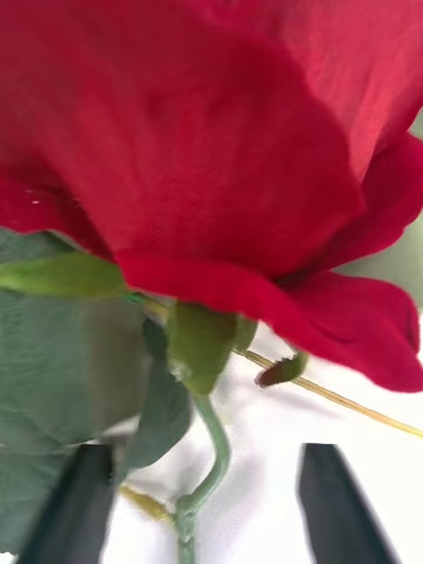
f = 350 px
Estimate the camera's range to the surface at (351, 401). 5.0 inches
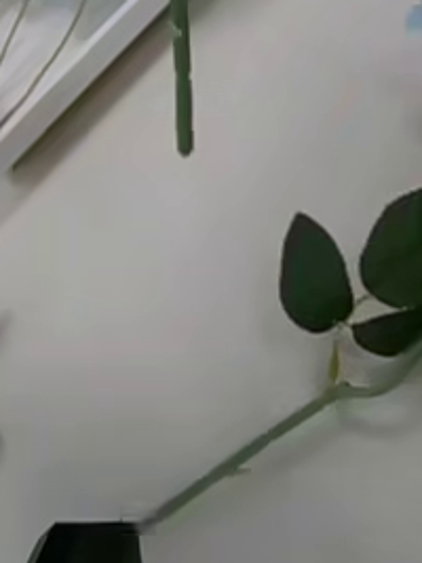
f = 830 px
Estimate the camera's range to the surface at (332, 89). 19.2 inches
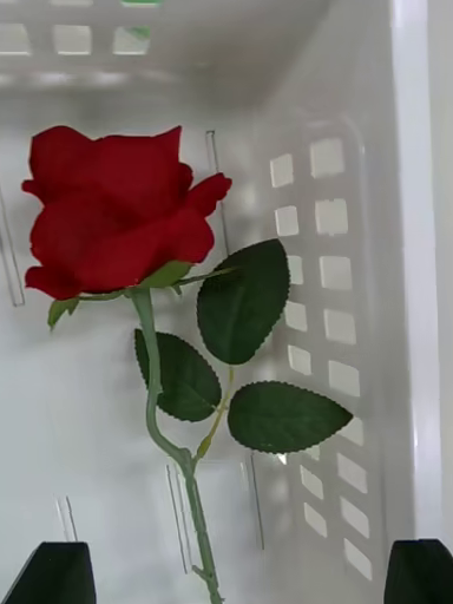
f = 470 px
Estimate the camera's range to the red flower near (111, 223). 6.8 inches
